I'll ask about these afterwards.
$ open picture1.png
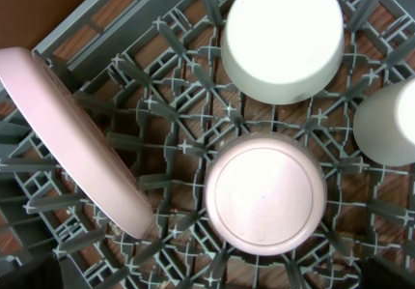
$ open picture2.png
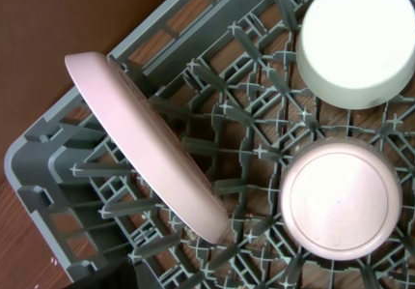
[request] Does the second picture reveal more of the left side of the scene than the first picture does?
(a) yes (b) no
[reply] (a)
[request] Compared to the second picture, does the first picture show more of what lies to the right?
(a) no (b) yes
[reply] (b)
